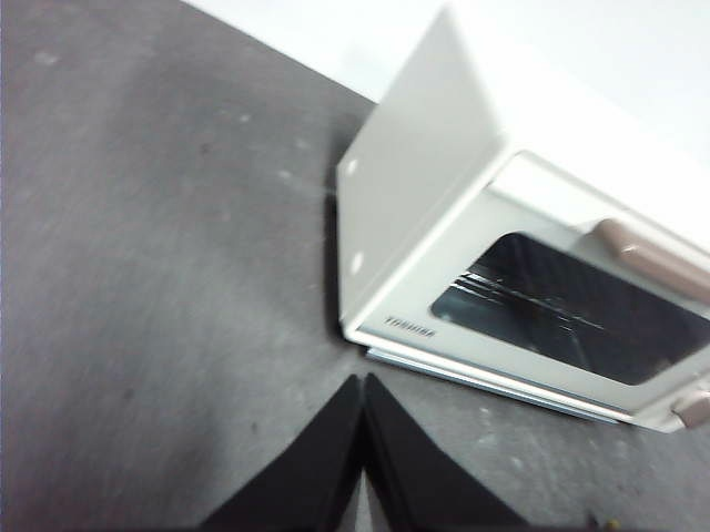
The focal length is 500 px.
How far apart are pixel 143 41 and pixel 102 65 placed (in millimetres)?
80

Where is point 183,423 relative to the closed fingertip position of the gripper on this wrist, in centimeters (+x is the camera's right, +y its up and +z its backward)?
(-10.2, -5.9, -16.1)

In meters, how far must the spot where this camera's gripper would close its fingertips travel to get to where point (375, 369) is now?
0.271

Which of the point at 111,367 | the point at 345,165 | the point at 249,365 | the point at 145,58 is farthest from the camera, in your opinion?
the point at 145,58

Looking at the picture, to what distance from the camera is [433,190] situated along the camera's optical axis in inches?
11.88

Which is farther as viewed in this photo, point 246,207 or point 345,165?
point 345,165

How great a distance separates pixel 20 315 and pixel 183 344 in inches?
3.46

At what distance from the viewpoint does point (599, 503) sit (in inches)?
16.50

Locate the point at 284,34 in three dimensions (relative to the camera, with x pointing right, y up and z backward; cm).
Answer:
(-10.5, 30.8, -67.1)

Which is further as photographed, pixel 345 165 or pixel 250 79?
pixel 250 79

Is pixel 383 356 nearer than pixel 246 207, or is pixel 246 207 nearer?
pixel 383 356

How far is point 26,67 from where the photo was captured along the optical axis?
0.408 m

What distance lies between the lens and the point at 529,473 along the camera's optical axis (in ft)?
1.316

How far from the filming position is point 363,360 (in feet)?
1.270

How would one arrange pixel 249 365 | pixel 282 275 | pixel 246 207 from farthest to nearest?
pixel 246 207
pixel 282 275
pixel 249 365

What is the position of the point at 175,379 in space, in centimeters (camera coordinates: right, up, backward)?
(-11.1, -6.7, -29.9)

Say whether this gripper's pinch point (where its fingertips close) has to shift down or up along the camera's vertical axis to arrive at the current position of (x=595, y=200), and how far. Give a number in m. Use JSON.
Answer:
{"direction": "up", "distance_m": 0.066}

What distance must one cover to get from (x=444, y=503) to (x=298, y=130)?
546 mm

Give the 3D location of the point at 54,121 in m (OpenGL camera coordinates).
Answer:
(-0.236, 0.111, -0.386)

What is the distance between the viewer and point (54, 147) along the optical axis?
0.369 meters

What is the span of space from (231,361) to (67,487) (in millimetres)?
113

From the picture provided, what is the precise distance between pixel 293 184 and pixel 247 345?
8.04 inches

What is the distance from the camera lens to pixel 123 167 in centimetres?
39.2

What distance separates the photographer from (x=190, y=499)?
26.1 centimetres

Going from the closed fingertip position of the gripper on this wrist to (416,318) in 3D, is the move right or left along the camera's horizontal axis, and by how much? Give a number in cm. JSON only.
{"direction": "right", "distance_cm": 3.6}

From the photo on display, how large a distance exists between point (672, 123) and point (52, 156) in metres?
0.771

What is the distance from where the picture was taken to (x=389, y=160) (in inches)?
14.95
